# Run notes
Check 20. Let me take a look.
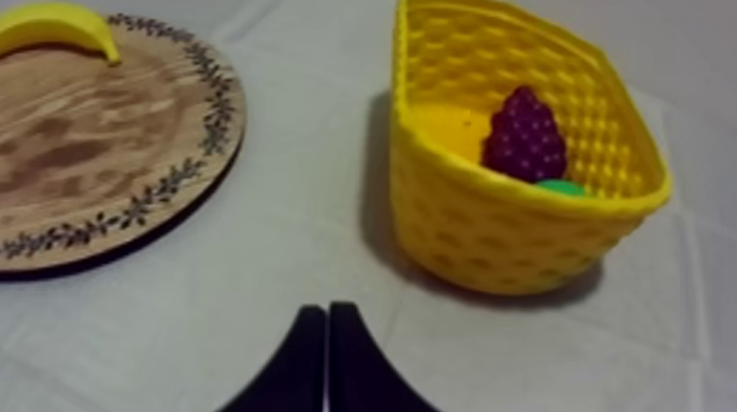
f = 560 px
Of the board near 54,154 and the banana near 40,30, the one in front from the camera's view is the board.
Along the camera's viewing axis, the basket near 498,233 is 28.5 cm out.
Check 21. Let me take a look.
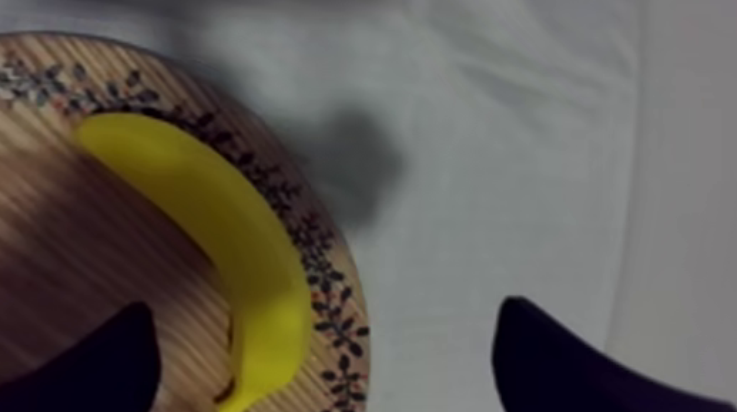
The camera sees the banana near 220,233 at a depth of 20.8 cm.
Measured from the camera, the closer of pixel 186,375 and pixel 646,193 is pixel 186,375.
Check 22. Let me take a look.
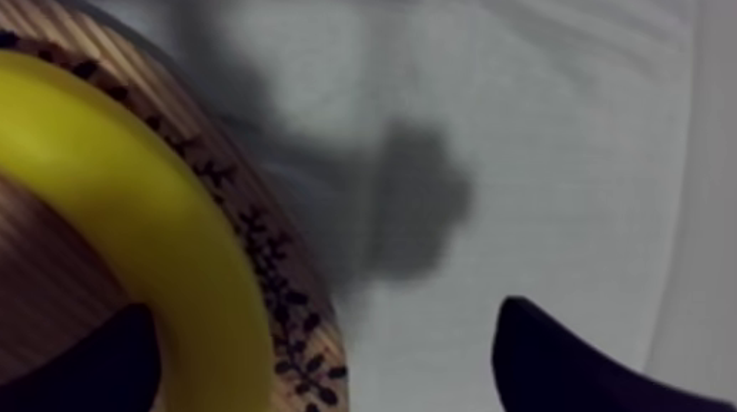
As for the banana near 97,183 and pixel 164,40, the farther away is pixel 164,40.
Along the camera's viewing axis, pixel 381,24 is 17.3 cm out.
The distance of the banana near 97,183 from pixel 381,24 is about 10.3 cm.
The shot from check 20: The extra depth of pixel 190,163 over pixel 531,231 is 8.1 cm.
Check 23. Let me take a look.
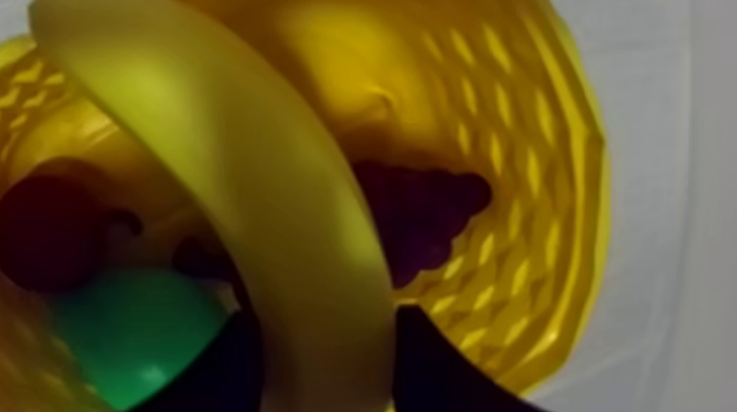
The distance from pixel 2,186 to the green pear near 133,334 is 7.4 cm.
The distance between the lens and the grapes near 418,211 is 21.7 cm.
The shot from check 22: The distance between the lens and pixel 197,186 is 12.5 cm.
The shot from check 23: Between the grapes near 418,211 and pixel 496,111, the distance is 4.9 cm.
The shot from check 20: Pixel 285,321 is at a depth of 30.2 cm.
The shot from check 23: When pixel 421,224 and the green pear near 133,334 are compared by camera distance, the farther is pixel 421,224.
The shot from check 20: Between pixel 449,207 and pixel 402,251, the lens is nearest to pixel 449,207.
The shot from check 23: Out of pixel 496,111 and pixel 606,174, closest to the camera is pixel 606,174.
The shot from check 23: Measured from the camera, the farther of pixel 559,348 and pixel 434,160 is pixel 434,160.
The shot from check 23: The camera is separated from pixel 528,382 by 19.8 cm.
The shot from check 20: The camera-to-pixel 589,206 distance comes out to 26.1 cm.
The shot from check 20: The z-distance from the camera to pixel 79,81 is 40.7 cm.
